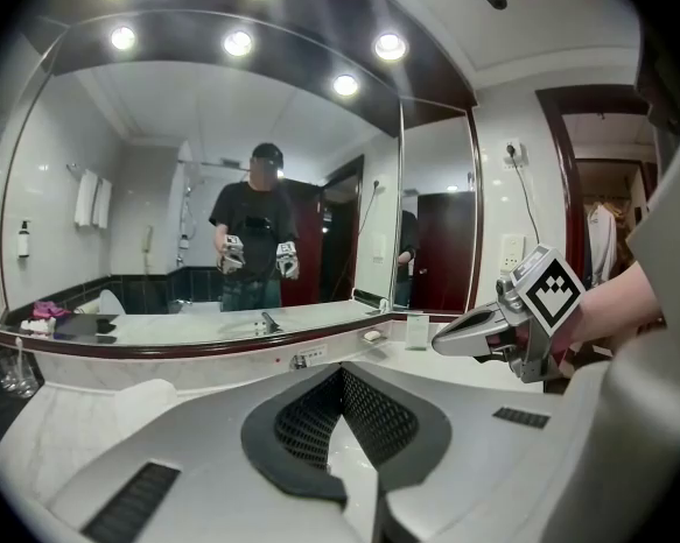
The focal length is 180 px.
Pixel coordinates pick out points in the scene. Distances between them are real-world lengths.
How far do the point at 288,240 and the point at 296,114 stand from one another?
975 millimetres

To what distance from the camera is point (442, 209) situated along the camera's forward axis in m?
1.647

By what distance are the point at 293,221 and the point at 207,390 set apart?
1.004m

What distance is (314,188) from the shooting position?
180.2 centimetres

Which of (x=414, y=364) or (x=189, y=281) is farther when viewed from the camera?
(x=189, y=281)

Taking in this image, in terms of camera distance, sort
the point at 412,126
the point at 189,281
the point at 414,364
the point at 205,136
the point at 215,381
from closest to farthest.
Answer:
1. the point at 215,381
2. the point at 414,364
3. the point at 412,126
4. the point at 205,136
5. the point at 189,281

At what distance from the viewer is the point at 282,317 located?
882 millimetres

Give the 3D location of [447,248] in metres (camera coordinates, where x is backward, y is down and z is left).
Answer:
(-1.641, -0.237, -1.102)

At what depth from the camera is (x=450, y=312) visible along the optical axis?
0.690 metres

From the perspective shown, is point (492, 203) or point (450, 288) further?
point (450, 288)

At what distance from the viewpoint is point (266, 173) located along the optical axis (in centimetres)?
89.9

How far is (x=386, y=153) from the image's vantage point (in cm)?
105.4

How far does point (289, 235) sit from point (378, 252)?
0.580 metres

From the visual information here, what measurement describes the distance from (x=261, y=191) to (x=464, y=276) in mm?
1821

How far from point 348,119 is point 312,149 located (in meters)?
0.517

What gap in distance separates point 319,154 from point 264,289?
1419 mm

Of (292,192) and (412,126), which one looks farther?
(292,192)

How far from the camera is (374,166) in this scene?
115.9cm

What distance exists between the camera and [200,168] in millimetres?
1346

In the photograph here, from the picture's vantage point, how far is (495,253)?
1.940ft

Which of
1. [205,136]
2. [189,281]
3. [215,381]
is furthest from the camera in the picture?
[189,281]

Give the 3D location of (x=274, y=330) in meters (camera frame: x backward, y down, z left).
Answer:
(-0.539, 0.193, 0.214)

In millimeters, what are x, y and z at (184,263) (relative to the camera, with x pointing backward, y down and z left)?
(-1623, -94, 1768)
